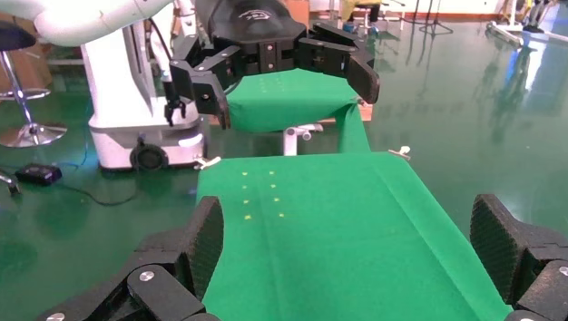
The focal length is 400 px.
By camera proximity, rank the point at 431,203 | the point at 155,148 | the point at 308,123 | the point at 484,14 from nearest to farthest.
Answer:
the point at 431,203 < the point at 308,123 < the point at 155,148 < the point at 484,14

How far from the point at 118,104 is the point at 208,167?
98.2 cm

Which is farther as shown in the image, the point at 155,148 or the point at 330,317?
the point at 155,148

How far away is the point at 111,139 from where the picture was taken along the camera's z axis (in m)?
1.879

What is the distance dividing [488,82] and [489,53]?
799 mm

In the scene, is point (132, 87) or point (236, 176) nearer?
point (236, 176)

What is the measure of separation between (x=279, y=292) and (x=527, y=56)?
12.784ft

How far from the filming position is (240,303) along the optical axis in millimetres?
665

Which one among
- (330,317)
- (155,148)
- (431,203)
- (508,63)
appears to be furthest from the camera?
(508,63)

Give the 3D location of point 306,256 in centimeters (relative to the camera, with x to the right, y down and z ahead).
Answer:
(4.4, 18.5, 75.6)

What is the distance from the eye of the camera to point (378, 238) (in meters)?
0.788

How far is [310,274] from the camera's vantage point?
71.5cm

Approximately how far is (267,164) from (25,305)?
928 millimetres

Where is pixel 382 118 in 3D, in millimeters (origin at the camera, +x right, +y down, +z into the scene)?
(649, -276, 2568)

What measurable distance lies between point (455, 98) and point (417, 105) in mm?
328

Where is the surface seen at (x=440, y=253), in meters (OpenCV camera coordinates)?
(0.310, 0.184, 0.749)

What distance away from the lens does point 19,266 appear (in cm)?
145.2

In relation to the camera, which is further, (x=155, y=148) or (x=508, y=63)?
(x=508, y=63)

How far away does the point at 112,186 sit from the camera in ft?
6.133

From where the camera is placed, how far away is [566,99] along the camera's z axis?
270.9 cm

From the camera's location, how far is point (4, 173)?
1.979 meters

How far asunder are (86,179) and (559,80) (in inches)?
134.58

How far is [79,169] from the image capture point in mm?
1995
